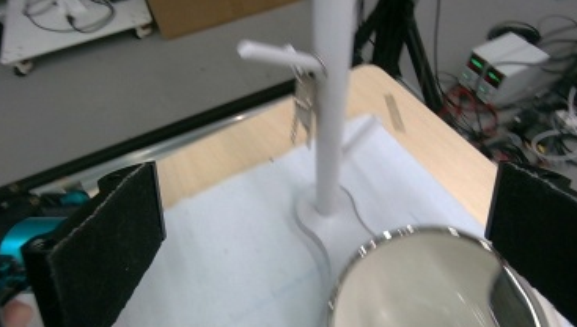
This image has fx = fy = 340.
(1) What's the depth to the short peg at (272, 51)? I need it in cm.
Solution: About 16.0cm.
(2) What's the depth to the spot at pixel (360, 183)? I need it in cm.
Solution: About 36.0cm.
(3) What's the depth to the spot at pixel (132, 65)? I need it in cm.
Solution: About 156.9cm.
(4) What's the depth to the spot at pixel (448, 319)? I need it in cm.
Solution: About 24.9cm.
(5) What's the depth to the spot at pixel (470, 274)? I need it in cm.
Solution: About 21.8cm.
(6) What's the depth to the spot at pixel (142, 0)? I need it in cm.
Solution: About 174.1cm.
